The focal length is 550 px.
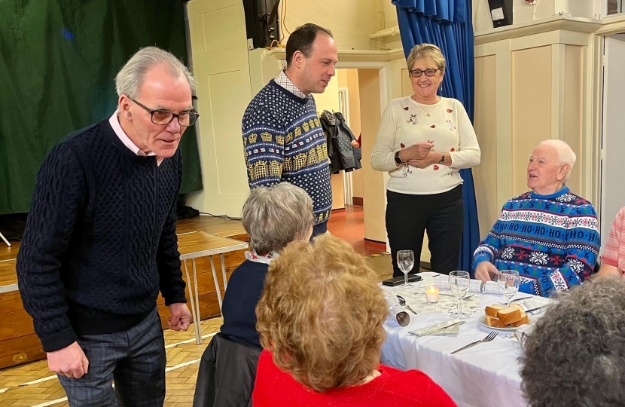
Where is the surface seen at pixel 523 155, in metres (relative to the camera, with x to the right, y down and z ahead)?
(1.62, -0.37, 4.22)

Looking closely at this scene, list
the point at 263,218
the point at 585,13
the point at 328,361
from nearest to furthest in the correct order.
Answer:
the point at 328,361, the point at 263,218, the point at 585,13

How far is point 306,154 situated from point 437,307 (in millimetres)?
901

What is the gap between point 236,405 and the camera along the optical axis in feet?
4.91

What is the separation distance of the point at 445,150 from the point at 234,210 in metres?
2.68

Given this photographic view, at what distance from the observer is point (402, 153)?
9.65 ft

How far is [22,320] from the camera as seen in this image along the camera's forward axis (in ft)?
11.6

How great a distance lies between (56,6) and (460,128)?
11.9ft

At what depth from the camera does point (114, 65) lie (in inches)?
197

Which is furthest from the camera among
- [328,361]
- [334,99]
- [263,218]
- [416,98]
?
[334,99]

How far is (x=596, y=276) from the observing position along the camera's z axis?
0.97 metres

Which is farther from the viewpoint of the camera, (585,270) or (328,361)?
(585,270)

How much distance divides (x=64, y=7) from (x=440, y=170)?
3.65m

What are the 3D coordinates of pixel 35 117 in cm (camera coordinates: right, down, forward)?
(-238, -73, 470)

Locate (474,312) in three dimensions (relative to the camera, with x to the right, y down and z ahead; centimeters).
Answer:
(52, 35, 177)

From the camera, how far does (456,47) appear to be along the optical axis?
4266mm

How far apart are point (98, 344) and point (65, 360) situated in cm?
12

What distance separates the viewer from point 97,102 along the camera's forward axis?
4984 mm

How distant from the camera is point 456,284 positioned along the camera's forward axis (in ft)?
6.00

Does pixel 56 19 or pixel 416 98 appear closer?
pixel 416 98

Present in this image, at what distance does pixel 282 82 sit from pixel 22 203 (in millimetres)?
3349

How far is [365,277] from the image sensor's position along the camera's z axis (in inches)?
40.9

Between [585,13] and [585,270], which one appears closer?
[585,270]
